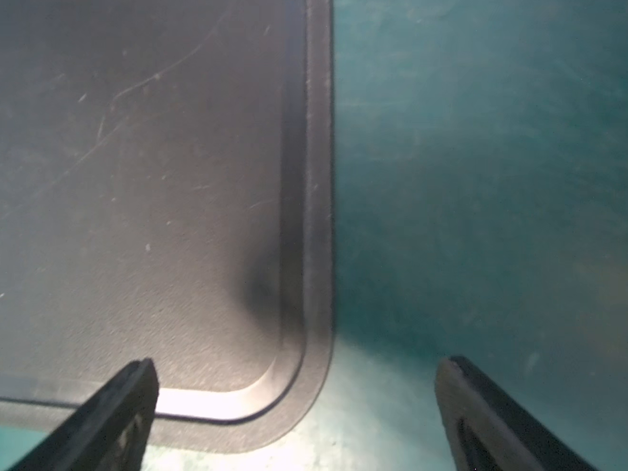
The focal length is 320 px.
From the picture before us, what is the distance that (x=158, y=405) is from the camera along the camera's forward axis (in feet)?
0.429

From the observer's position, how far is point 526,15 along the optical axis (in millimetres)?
127

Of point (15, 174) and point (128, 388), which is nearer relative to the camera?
point (128, 388)

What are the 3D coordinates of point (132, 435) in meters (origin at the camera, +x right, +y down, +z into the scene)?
(-0.051, 0.052, 0.090)

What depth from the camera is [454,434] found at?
9.7cm

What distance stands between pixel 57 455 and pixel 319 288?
87 millimetres

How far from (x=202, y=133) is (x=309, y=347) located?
9.4 cm

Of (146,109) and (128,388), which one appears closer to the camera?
(128,388)

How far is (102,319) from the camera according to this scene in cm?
13.3

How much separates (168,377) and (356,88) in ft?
0.442

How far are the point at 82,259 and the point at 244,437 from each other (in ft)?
0.320

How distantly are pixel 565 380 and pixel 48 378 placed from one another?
0.203 meters

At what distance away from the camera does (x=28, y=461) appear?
0.063 meters

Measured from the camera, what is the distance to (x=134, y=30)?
0.135 m

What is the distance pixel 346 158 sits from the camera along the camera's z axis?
0.425 ft

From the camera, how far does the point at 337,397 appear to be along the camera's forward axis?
128 millimetres

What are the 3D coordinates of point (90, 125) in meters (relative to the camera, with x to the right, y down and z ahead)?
(-0.103, -0.047, 0.135)

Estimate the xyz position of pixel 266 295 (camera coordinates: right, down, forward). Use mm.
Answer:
(-19, 22, 130)

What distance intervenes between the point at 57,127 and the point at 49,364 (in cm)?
9.9

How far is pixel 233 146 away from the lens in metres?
0.132
